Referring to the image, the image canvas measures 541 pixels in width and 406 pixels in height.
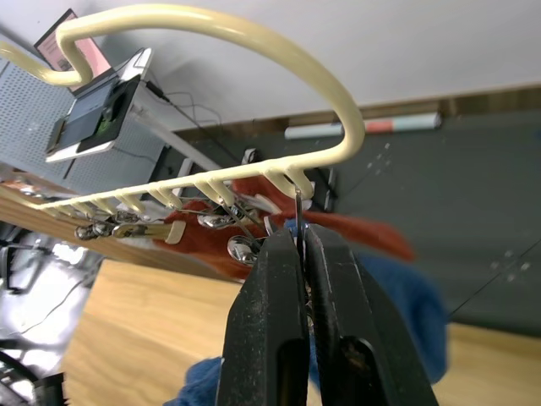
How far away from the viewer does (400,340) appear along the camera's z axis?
6.1cm

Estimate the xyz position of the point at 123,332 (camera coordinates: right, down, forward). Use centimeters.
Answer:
(-23.6, 21.0, 52.2)

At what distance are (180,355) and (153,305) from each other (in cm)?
10.6

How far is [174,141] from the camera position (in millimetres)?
1241

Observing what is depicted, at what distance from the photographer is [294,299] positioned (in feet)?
0.218

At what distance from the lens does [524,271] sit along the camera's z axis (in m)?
0.817

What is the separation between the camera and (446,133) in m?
1.058

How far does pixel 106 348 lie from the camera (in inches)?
20.90

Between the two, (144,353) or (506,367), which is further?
(144,353)

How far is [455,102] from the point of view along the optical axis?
101.9 centimetres

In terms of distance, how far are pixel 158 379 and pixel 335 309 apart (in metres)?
0.463

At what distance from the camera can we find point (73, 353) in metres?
0.579

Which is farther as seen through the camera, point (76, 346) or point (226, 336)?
point (76, 346)

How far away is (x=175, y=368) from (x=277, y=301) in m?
0.433

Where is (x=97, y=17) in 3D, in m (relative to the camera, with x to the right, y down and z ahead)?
(-0.042, -0.045, 0.079)

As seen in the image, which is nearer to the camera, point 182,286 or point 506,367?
point 506,367

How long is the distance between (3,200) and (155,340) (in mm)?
289
